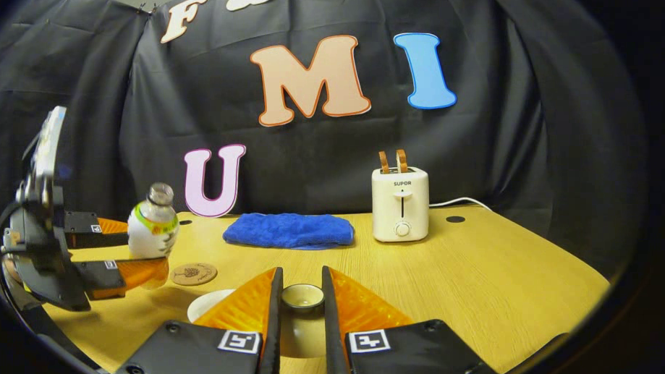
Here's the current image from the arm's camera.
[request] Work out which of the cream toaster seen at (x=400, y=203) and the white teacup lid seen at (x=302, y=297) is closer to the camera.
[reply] The white teacup lid is nearer the lens.
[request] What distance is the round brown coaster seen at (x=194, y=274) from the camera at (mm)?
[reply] Estimated at 354 millimeters.
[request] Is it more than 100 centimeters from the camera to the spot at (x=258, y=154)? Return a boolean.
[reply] False
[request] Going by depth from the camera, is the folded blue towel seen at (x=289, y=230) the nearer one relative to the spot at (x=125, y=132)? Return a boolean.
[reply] True
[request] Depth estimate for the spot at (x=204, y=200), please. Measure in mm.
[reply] Looks like 833 millimeters.
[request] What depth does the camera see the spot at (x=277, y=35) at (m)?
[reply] It's roughly 0.686 meters from the lens.
